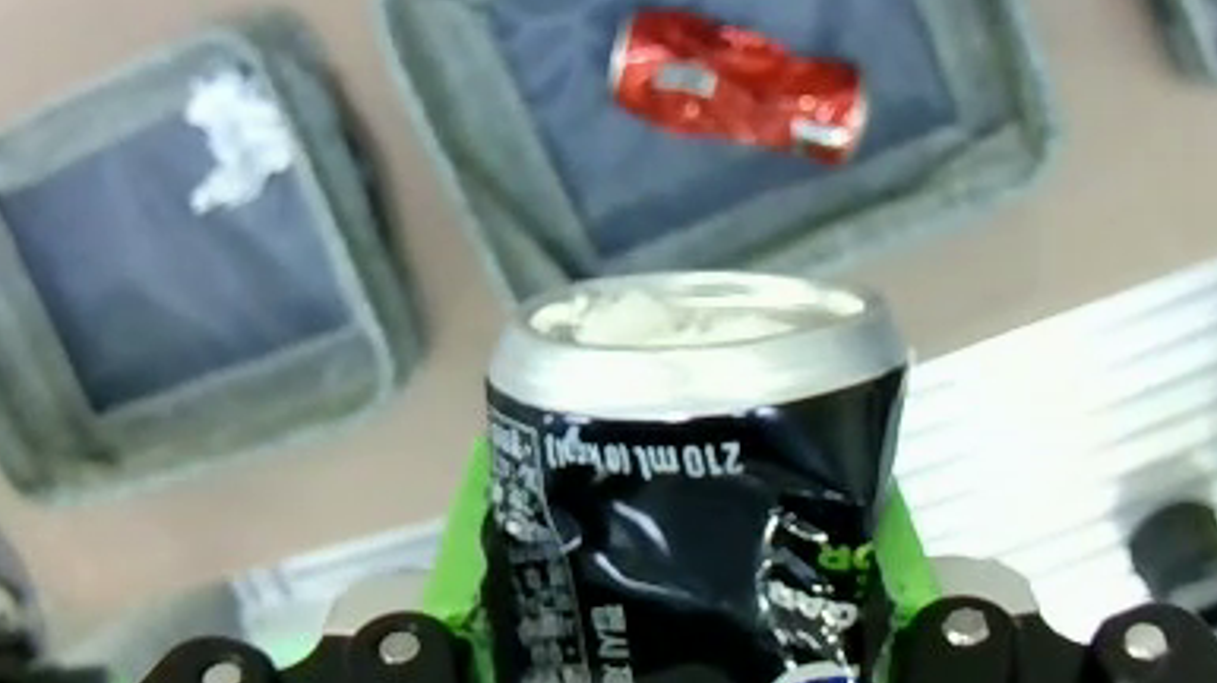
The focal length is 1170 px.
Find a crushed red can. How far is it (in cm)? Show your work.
Location: (706, 80)
Endpoints: (616, 52), (864, 127)
Span in pixels = sqrt((864 - 616)**2 + (127 - 52)**2) = 259 px
True span ~ 12.6 cm
Depth = focal length * true span / span in pixels = 1170 * 12.6 / 259 = 56.9 cm
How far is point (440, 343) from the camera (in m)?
0.669
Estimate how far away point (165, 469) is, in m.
0.642
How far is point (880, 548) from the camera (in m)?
0.118
